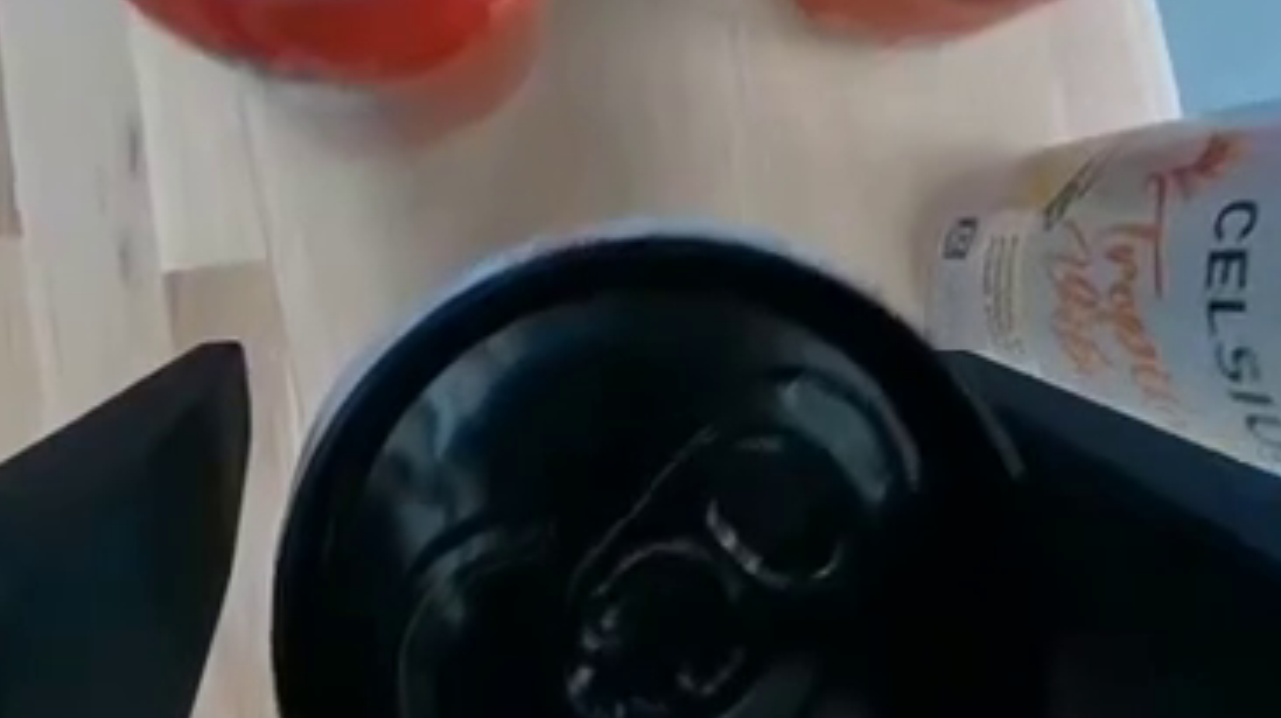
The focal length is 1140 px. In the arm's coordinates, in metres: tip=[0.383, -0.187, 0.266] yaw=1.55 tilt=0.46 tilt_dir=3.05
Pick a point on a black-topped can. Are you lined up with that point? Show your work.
Black-topped can: pixel (631, 537)
Spot straight below the gripper: (611, 389)
Offset right in the picture: about -0.002 m
Offset up in the picture: about -0.008 m
Picture right, in the arm's axes = (cos(yaw), sin(yaw)) = (cos(1.55), sin(1.55)) = (0.021, 1.000)
Picture up, in the arm's axes = (-sin(yaw), cos(yaw)) = (-1.000, 0.021)
Move = offset right * picture right + offset up * picture up = -0.002 * (0.021, 1.000) + (-0.008) * (-1.000, 0.021) = (0.008, -0.002) m
Goal = tip + move = (0.383, -0.187) + (0.008, -0.002) = (0.391, -0.189) m
Distance to move = sqrt(0.008^2 + (-0.002)^2) = 0.008 m
Lined up (within 0.02 m)? 0.008 < 0.02, so yes
